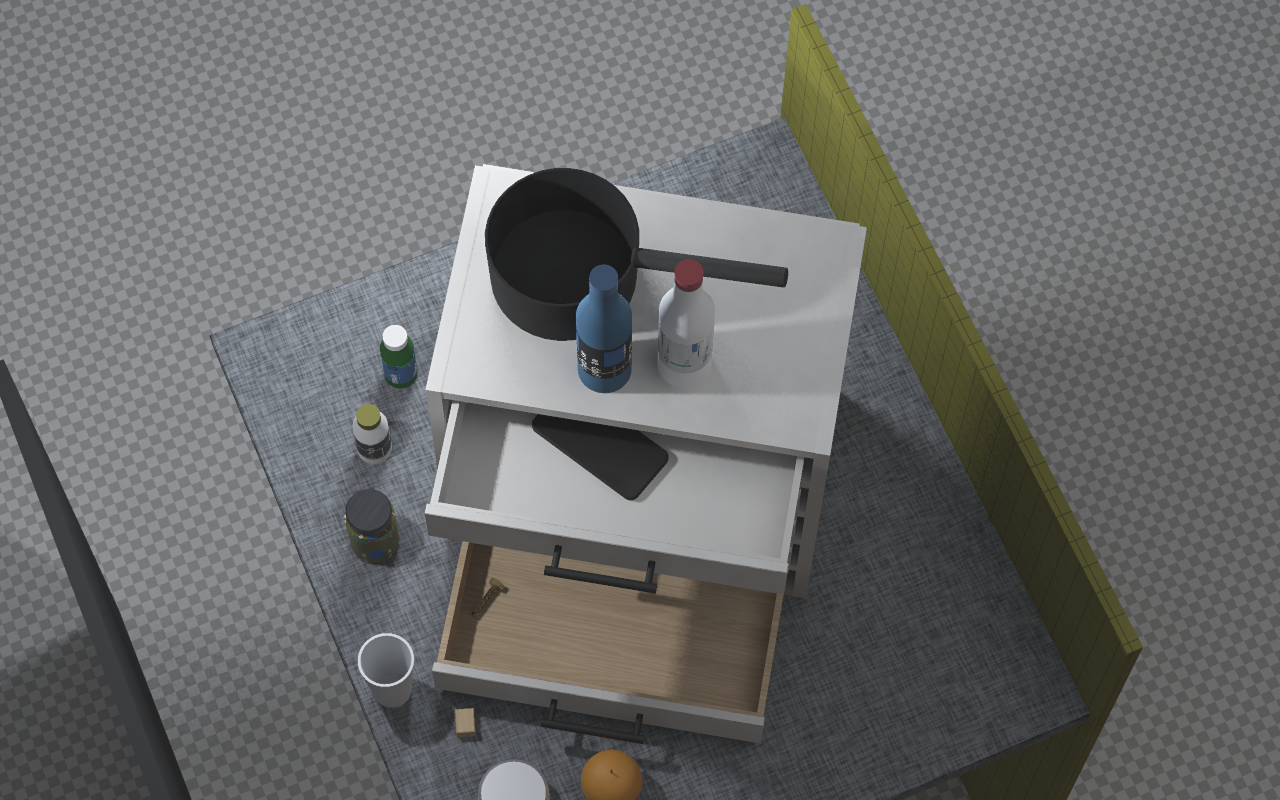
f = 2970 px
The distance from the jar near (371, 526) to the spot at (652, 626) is 0.4 m.
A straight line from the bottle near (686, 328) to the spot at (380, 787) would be 1.5 m long.
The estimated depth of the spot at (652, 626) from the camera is 3.6 m.
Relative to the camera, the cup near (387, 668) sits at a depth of 3.6 m.
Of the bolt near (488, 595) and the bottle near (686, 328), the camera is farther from the bolt.
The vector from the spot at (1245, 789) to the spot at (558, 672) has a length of 1.3 m.
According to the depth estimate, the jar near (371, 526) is 3.6 m from the camera.
